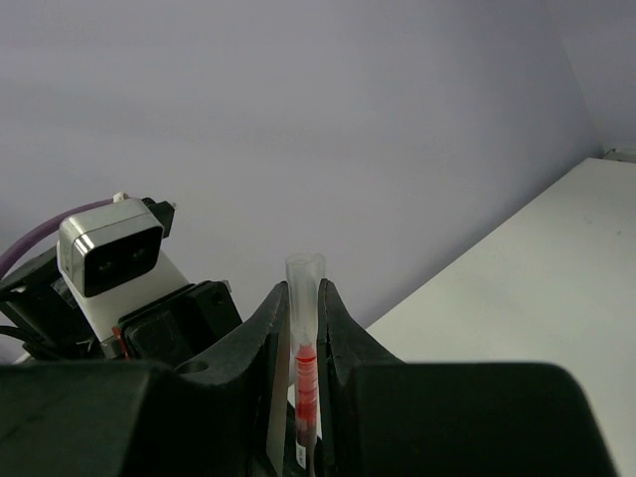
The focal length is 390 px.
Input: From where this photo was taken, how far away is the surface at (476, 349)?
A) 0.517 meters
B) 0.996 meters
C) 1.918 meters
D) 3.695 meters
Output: A)
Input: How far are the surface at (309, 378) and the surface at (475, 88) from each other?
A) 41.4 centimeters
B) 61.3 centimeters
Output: B)
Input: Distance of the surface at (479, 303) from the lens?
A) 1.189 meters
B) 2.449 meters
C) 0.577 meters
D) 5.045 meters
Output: C)
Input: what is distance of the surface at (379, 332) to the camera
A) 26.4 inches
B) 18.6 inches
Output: A)
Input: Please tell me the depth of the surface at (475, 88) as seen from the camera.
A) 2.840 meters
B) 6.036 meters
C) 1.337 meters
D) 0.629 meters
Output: D)
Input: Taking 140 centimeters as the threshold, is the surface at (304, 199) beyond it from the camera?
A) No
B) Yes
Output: A)
